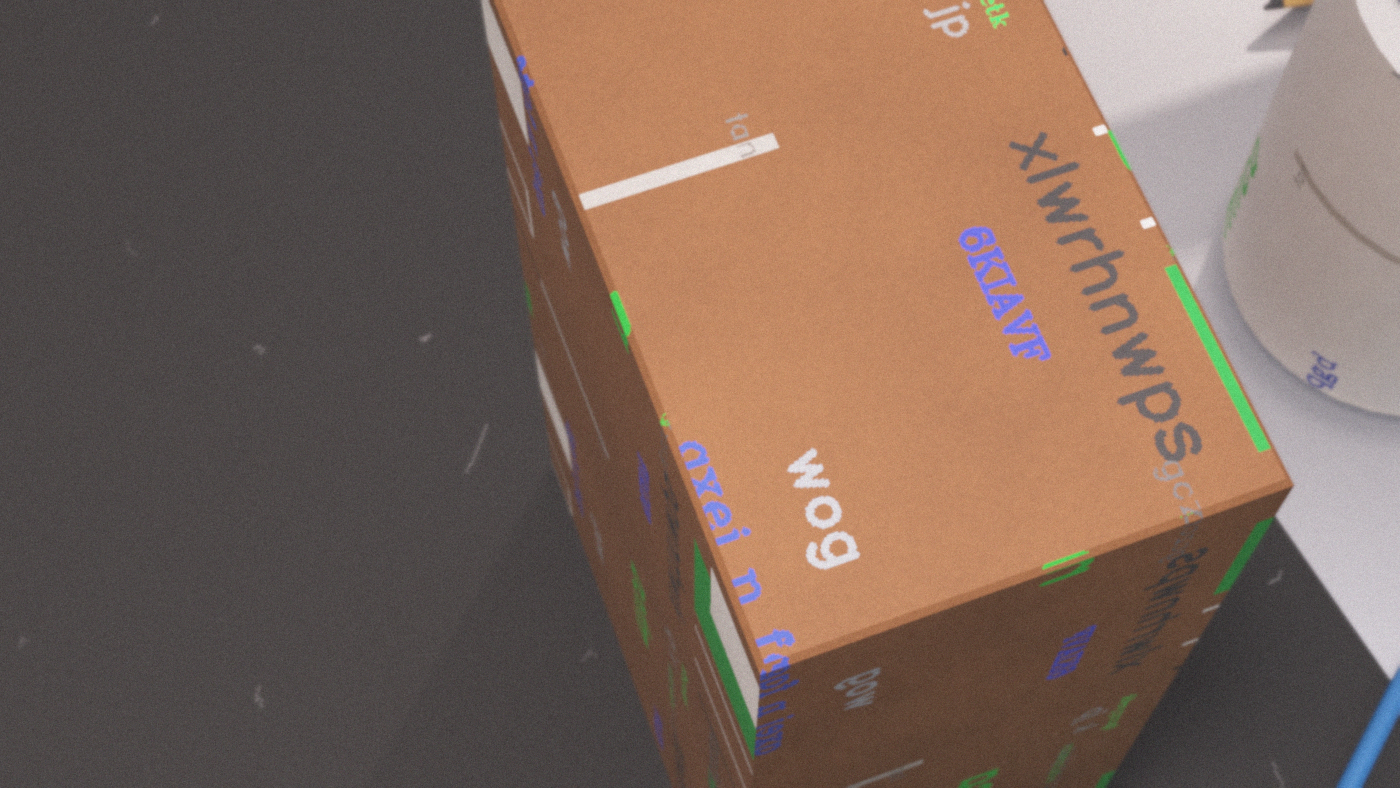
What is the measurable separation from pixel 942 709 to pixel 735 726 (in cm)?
2.6

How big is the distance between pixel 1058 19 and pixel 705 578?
243 mm

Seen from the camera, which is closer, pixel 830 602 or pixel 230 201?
pixel 830 602

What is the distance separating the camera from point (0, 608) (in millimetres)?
415

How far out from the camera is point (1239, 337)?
0.437 metres

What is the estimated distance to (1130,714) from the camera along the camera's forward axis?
12.75 inches

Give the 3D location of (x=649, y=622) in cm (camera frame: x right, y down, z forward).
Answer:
(-0.8, 3.5, 34.2)

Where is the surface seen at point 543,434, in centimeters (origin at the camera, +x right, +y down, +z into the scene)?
(-3.0, 0.8, 42.9)

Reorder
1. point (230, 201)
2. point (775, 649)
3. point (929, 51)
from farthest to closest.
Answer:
point (230, 201) > point (929, 51) > point (775, 649)

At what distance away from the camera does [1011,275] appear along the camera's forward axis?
25.9cm

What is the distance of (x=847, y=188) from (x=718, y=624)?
0.174ft

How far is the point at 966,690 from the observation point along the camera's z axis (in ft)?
0.911

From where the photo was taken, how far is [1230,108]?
459 millimetres

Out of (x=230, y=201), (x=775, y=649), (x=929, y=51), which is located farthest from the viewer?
(x=230, y=201)

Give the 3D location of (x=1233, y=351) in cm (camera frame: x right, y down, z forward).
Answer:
(10.3, -0.8, 43.6)

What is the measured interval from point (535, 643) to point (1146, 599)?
0.166 meters

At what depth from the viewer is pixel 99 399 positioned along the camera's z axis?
43.2 centimetres

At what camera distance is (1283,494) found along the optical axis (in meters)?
0.251

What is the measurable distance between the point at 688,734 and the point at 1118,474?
0.111 m

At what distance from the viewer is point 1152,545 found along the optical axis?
25.0 cm

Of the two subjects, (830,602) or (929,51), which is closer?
(830,602)

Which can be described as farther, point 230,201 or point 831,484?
point 230,201

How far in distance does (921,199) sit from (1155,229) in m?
0.027
